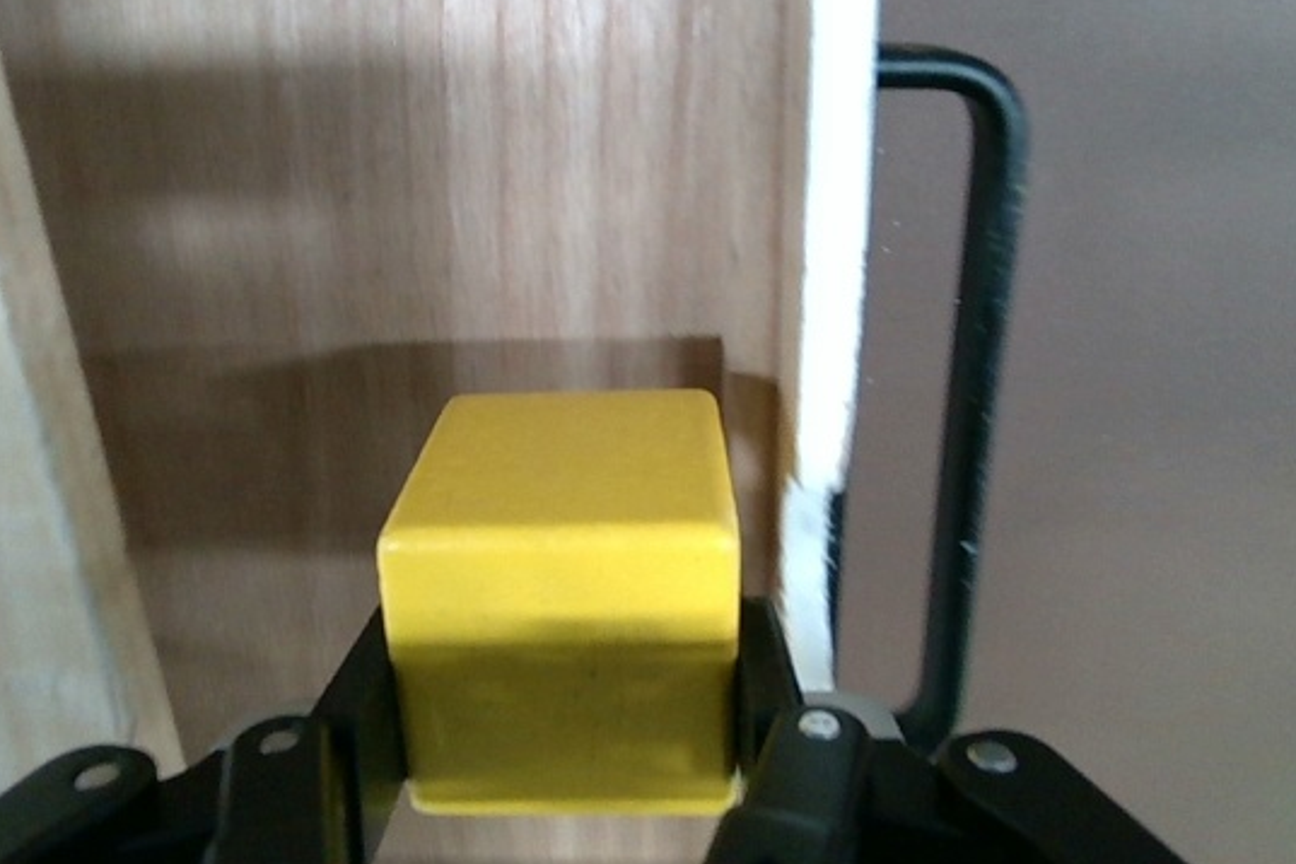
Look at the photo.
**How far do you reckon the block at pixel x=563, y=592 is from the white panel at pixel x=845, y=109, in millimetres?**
~90 millimetres.

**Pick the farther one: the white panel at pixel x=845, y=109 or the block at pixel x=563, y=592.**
The white panel.

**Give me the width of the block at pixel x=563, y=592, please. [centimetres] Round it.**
~5 centimetres.

